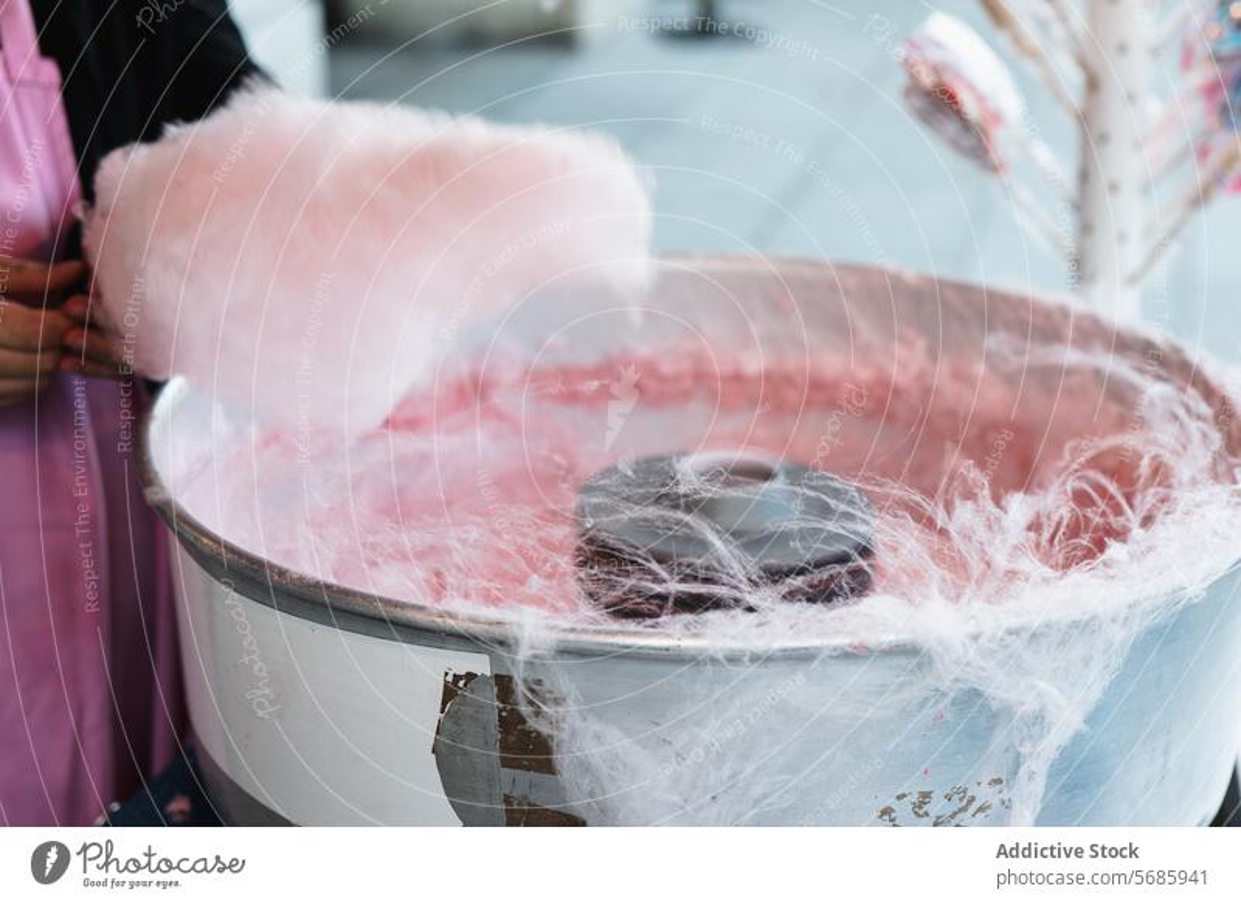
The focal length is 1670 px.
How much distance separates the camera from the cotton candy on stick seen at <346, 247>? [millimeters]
1026
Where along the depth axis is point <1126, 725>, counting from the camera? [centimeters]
90.9
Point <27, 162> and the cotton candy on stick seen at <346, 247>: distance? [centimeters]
22.8
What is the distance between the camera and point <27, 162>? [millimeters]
1076
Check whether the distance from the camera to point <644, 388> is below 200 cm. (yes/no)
Yes.
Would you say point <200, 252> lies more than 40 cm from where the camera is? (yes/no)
Yes.
